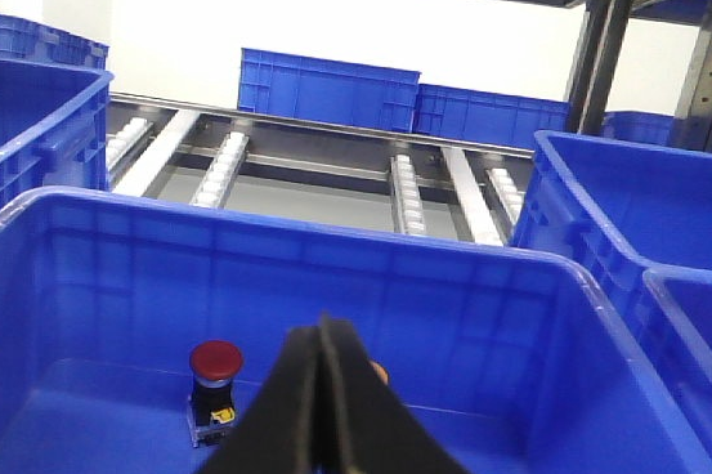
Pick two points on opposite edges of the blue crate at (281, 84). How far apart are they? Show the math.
Real size ≈ 41.3 cm
Edge pixels: (241, 79), (413, 103)
Size in the image = √((413 - 241)² + (103 - 79)²) = 174 px
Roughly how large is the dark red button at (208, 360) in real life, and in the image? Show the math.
Real size ≈ 3.7 cm
Edge pixels: (191, 360), (242, 360)
Size in the image = 242 - 191 = 51 px
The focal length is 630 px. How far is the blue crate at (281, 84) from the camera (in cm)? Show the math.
Distance = focal length × real size / size in the image = 630 × 41.3 / 174 = 149.5 cm
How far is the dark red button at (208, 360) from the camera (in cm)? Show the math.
Distance = focal length × real size / size in the image = 630 × 3.7 / 51 = 45.7 cm
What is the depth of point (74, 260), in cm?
50.9
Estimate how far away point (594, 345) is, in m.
0.426
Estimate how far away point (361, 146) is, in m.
1.159
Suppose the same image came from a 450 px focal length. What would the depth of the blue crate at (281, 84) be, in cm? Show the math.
Distance = focal length × real size / size in the image = 450 × 41.3 / 174 = 106.8 cm
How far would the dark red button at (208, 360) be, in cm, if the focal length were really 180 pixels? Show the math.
Distance = focal length × real size / size in the image = 180 × 3.7 / 51 = 13.1 cm
